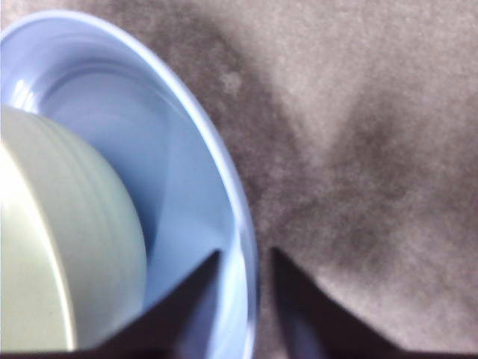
In relation to the bowl at (68, 255), is the plate at (180, 172) right or left in the image? -> right
quick one: in the image, would the plate at (180, 172) go down or up to get to the bowl at (68, 255)? -> down
